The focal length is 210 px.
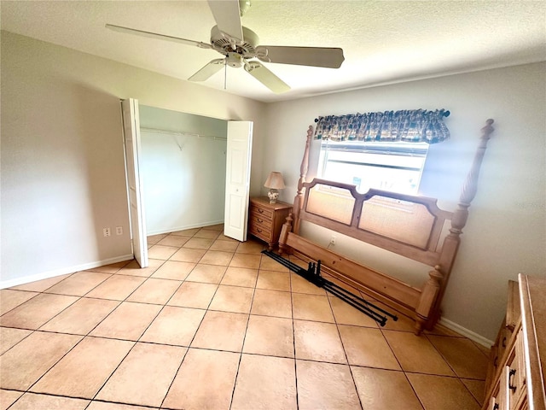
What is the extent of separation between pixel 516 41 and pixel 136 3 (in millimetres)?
2433

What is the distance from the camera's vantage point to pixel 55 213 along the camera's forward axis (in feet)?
7.33

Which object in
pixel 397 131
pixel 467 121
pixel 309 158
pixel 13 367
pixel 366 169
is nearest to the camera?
pixel 13 367

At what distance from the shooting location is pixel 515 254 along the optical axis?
1680 mm

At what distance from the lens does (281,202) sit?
11.7ft

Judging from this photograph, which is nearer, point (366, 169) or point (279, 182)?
point (366, 169)

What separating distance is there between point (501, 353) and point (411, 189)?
1.46 metres

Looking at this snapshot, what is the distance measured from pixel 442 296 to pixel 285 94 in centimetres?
309

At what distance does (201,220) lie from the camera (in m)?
4.19

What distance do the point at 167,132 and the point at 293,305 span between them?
3208 mm

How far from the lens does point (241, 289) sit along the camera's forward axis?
2355 mm

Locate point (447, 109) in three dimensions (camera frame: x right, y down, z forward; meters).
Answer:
(1.64, -0.89, 1.96)

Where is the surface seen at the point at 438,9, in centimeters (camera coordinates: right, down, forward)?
(91, -107, 114)

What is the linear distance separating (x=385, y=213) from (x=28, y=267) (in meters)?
3.80

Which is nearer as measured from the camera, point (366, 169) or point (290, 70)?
point (290, 70)

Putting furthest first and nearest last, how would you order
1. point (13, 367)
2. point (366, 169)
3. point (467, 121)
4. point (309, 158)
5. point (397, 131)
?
1. point (309, 158)
2. point (366, 169)
3. point (397, 131)
4. point (467, 121)
5. point (13, 367)

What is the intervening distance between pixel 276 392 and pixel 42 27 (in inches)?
129

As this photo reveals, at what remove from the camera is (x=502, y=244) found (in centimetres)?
173

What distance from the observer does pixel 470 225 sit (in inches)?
73.6

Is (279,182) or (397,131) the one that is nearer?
(397,131)

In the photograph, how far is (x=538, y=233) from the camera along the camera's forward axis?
1586 millimetres

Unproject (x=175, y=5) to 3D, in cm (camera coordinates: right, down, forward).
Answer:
(-60, -121, 127)

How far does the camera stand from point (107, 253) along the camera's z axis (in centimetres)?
264
